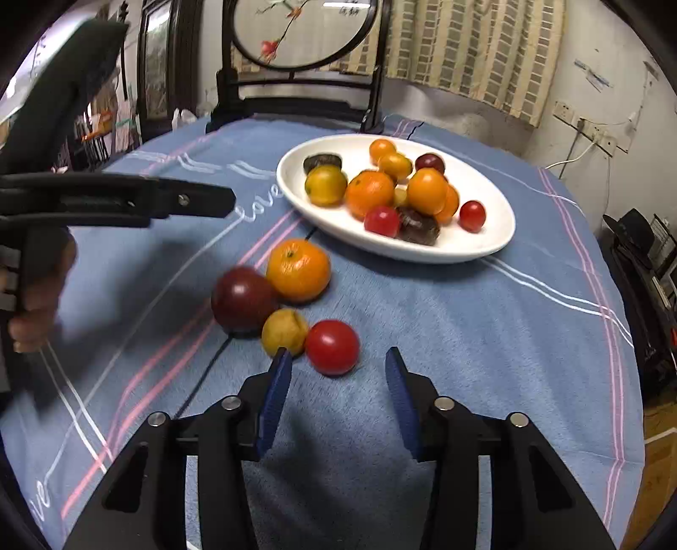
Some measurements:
How much distance separates the camera from pixel (260, 199)?
(1) 121 mm
(2) 253 mm
2
How much distance separates the camera from pixel (537, 162)?
(1) 157 mm
(2) 343 mm
(3) 753 mm
3
How much distance separates the camera from pixel (338, 427)?
(1) 65 mm
(2) 446 mm
(3) 123 mm
(4) 234 mm
3
How much distance separates the camera from pixel (375, 397)?
(1) 136 mm
(2) 237 mm
1
How much distance separates the camera from pixel (435, 399)?
(1) 123 mm
(2) 50 mm
(3) 78 mm
(4) 192 mm
3
